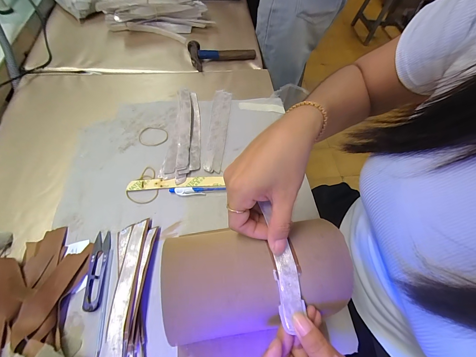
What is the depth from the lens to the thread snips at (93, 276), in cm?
32.4
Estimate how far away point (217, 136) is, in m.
0.46
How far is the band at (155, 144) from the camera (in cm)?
44.8
